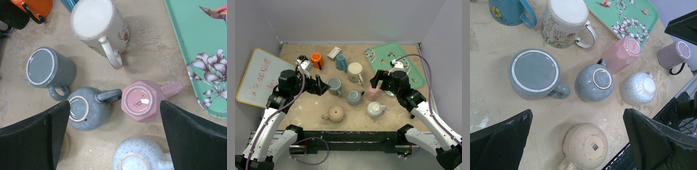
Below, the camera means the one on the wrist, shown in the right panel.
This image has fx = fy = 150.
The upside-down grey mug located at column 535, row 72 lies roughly 193 mm from the fingertips.
